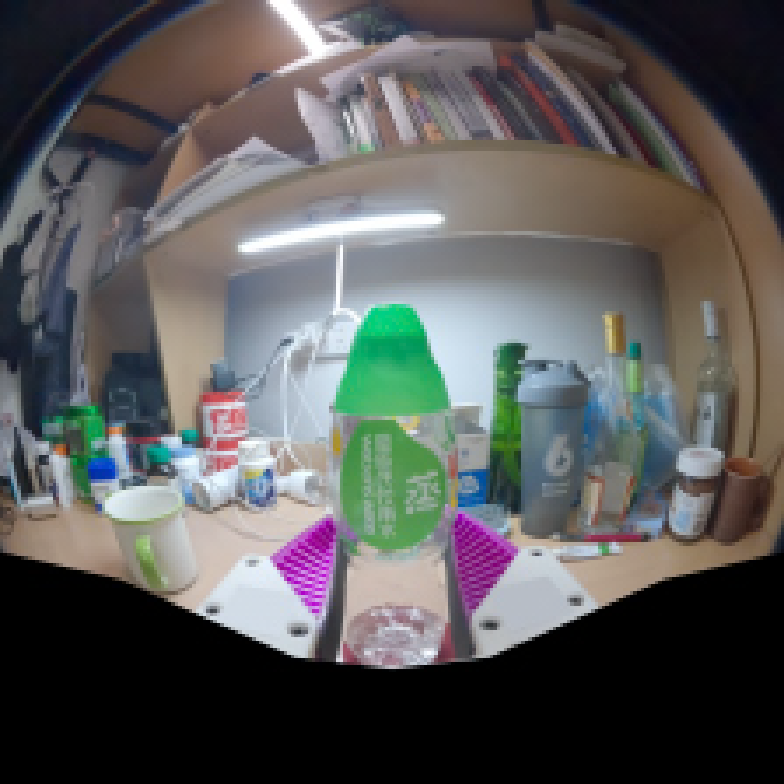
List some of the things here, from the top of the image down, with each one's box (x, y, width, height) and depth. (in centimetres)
white tube light: [238, 210, 206, 46], 35.4 cm
green glass bottle: [486, 343, 42, 171], 42.6 cm
gray shaker bottle: [518, 360, 70, 176], 30.2 cm
red and white can: [203, 392, 45, 56], 52.2 cm

